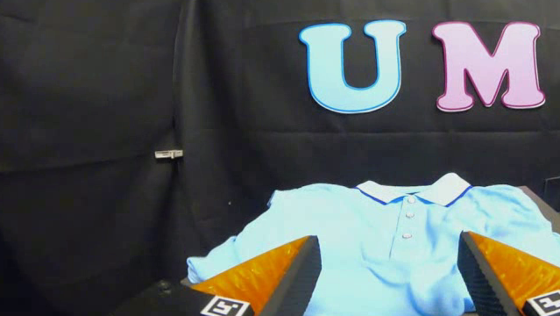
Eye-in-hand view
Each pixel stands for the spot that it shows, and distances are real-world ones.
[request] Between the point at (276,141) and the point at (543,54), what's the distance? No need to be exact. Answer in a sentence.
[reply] They're about 98 cm apart.
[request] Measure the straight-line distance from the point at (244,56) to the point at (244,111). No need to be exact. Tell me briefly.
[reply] 22 cm
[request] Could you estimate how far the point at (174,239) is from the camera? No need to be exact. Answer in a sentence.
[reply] I'd estimate 106 cm.
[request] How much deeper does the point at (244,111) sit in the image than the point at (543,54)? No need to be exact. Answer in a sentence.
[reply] Depth difference is 46 cm.
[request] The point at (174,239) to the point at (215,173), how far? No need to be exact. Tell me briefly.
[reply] Approximately 35 cm.
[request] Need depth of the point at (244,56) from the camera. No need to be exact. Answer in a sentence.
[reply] I'd estimate 97 cm.
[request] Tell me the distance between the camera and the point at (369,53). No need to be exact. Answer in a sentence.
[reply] It's 80 cm away.
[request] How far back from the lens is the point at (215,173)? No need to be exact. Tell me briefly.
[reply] Close to 111 cm.
